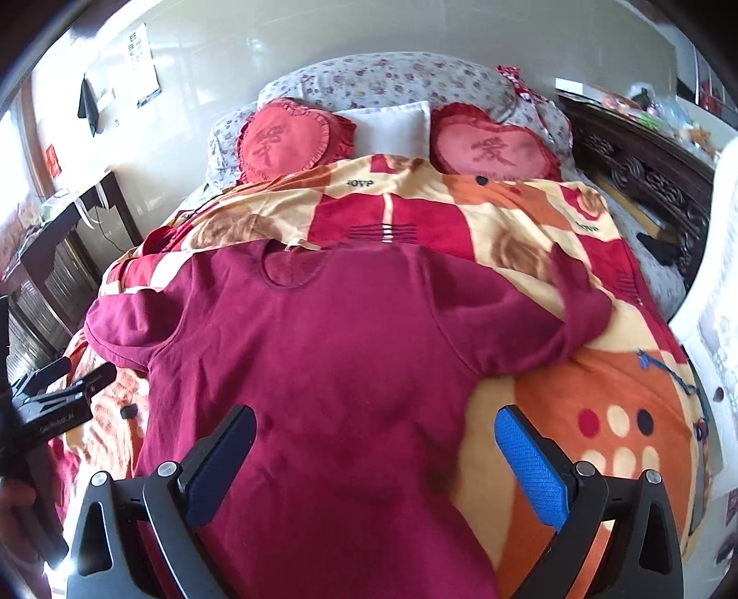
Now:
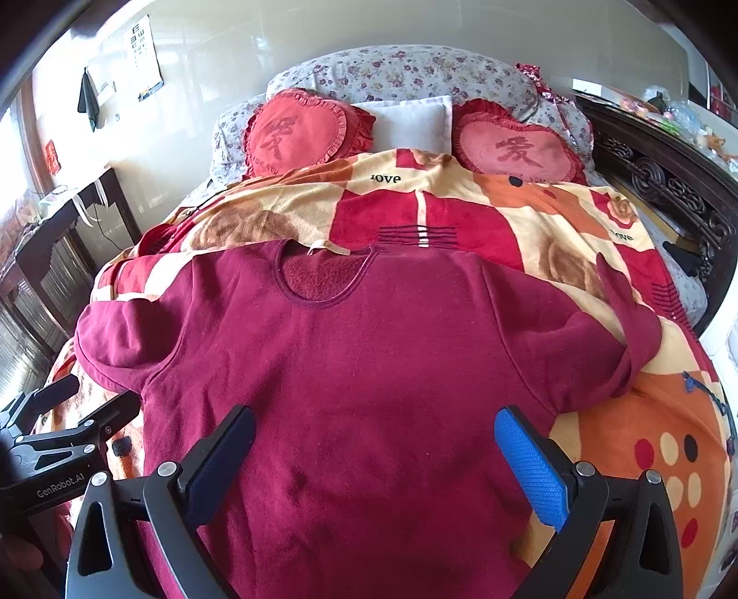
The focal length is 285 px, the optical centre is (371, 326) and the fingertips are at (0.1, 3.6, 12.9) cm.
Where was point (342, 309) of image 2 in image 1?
[307, 292]
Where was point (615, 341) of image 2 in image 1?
[552, 317]
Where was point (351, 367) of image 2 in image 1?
[313, 336]
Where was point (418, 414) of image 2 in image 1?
[363, 371]
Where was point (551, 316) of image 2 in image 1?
[484, 295]
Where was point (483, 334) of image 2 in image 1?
[418, 308]
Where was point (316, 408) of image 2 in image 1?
[284, 368]
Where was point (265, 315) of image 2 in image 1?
[250, 299]
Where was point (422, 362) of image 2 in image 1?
[367, 331]
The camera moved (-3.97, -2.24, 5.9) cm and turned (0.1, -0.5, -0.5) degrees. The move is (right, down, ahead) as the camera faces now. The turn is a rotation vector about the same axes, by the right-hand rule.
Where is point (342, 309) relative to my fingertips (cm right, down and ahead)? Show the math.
In image 1: (307, 292)
Lens distortion: small
Corrected for the turn = (307, 292) rotated by (-0.1, 0.5, 0.5) degrees = (310, 292)
Disparity in x = 310 - 342 = -32 px
Pixels from centre = 310 - 371 = -61 px
Depth = (focal length * move right - pixels from centre * move ahead) / disparity = (285 * (-3.97) - (-61) * 5.9) / (-32) = (-1131.45 - (-359.9)) / (-32) = -771.55 / (-32) = 24.1 cm
Right of the camera = (x - centre x) * depth / focal length = (342 - 371) * 24.1 / 285 = -2.5 cm
Down from the camera = (y - centre y) * depth / focal length = (309 - 326) * 24.1 / 285 = -1.4 cm
From the fingertips = (right, down, depth) - fingertips = (-2.5, -1.4, 24.1) - (0.1, 3.6, 12.9) = (-2.6, -5.0, 11.2) cm
If I closed now, would that point be between the fingertips? no
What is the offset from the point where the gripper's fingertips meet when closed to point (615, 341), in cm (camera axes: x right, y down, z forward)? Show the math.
In image 1: (552, 317)
Lens distortion: too large to triangulate
Depth by eye: about 19.2 cm
Right of the camera: about 22.7 cm
Down from the camera: about 1.3 cm
From the fingertips = (right, down, depth) - fingertips = (22.7, 1.3, 19.2) - (0.1, 3.6, 12.9) = (22.6, -2.3, 6.3) cm
If I closed now, would that point be between the fingertips? no
